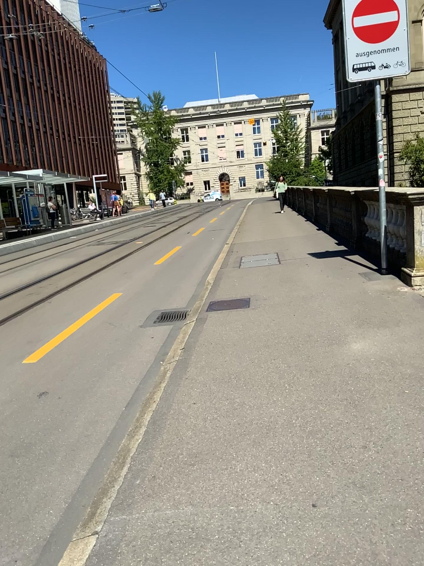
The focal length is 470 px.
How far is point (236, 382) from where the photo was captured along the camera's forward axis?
11.1 feet

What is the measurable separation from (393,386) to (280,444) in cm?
95

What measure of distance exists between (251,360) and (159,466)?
1.46 meters

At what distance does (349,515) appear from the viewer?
1.93m

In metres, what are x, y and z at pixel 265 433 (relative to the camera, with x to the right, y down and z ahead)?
(0.29, 0.85, 2.63)

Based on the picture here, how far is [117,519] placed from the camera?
2104 mm

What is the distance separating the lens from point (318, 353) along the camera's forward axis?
369 cm

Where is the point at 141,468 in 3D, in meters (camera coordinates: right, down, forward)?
(-0.38, 0.99, 2.49)

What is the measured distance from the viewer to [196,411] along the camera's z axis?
119 inches

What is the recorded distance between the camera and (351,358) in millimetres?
3523

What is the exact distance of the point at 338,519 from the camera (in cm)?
191

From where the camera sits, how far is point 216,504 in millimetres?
2105

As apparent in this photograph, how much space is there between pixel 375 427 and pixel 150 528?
1301mm

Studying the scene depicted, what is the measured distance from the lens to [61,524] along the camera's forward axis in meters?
2.19

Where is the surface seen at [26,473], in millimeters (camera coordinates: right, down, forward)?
(-1070, 1100, 2703)
